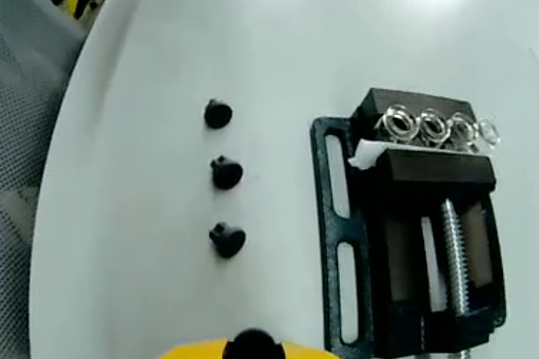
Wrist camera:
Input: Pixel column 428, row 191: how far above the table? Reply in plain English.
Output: Its height is 0.038 m.
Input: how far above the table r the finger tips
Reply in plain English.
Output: The tips are 0.032 m up.
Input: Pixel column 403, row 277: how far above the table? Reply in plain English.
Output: Its height is 0.026 m.
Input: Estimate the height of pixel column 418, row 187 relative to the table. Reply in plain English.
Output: It's 0.040 m up.
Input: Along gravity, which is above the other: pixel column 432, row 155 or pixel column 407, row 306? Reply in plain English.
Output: Pixel column 432, row 155 is higher.
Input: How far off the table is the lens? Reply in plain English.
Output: The camera is at 0.171 m.
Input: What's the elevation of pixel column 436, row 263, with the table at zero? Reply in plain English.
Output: It's 0.026 m up.
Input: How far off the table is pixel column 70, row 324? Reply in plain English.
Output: Its height is 0.000 m.
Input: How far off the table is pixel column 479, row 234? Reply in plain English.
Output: It's 0.027 m up.
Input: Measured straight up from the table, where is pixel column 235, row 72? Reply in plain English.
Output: It's 0.000 m up.
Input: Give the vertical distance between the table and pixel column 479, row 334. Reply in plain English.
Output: Its height is 0.045 m.
